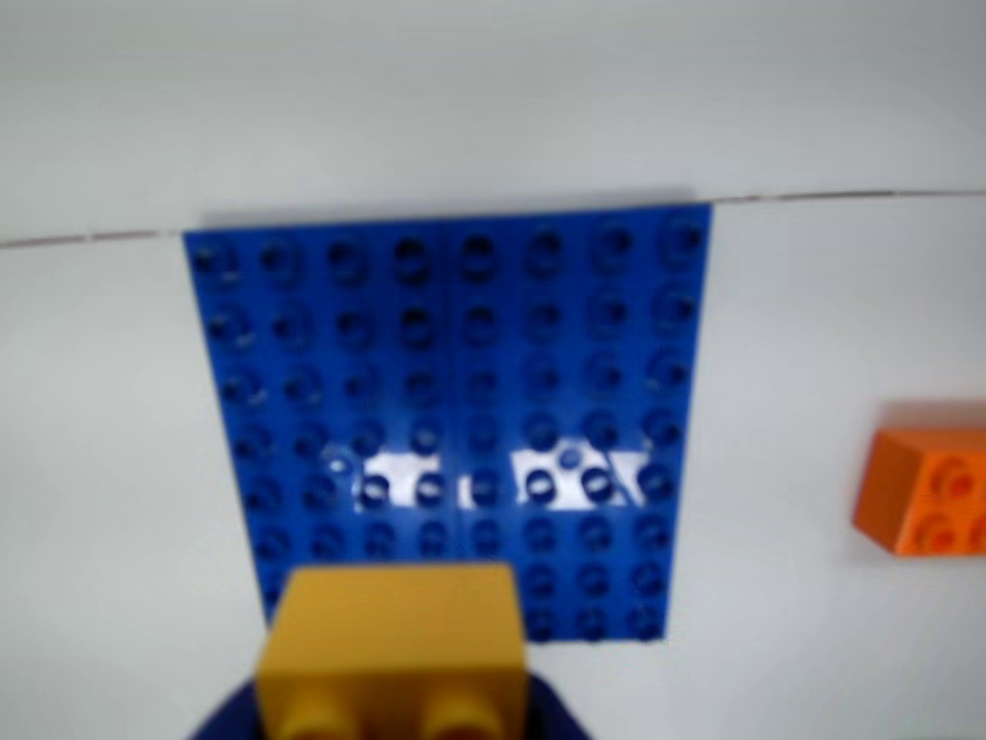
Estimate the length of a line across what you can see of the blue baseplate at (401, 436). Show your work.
Actual size ≈ 10.0 cm
Edges: (229, 446), (687, 421)
Apparent size = sqrt((687 - 229)^2 + (446 - 421)^2) = 459 px
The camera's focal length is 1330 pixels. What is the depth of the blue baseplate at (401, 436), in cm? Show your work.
Distance = focal length * actual size / apparent size = 1330 * 10.0 / 459 = 29.0 cm
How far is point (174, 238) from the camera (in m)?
0.278
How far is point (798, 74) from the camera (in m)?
0.276
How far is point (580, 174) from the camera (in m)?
0.280
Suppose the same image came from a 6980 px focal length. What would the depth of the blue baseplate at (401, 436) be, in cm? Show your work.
Distance = focal length * actual size / apparent size = 6980 * 10.0 / 459 = 152.1 cm
